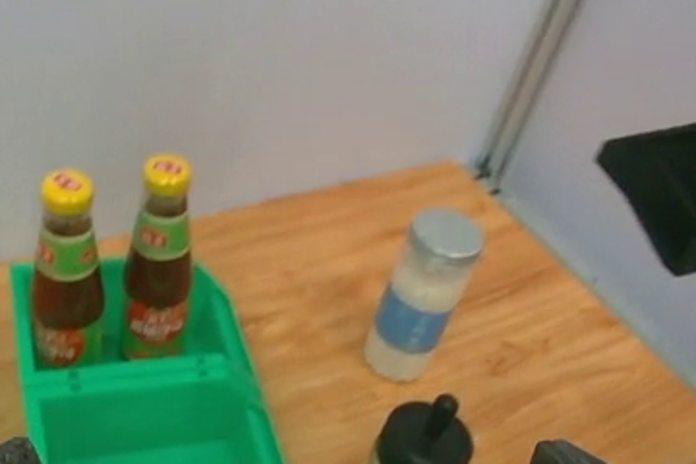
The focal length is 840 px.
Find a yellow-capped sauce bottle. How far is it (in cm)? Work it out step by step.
Pixel: (68, 292)
Opposite edges: (35, 268), (97, 268)
Span in the image = 97 - 35 = 62 px
Physical span ≈ 4.1 cm
Depth = focal length * physical span / span in the image = 840 * 4.1 / 62 = 55.5 cm
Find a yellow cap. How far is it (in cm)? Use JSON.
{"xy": [165, 167], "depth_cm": 56.2}
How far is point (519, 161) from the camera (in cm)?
100.6
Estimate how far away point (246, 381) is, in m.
0.627
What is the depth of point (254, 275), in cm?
79.0
